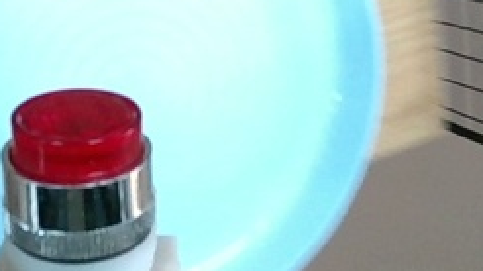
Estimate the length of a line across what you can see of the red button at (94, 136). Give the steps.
Physical size ~ 2.4 cm
Edges: (12, 136), (142, 136)
Size in the image = 142 - 12 = 130 px
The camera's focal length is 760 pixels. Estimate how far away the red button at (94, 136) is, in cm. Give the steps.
Distance = focal length * physical size / size in the image = 760 * 2.4 / 130 = 14.0 cm
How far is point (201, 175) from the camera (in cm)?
30.6
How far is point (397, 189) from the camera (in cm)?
54.3
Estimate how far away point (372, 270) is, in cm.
55.4
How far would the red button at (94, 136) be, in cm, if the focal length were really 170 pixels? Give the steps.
Distance = focal length * physical size / size in the image = 170 * 2.4 / 130 = 3.1 cm
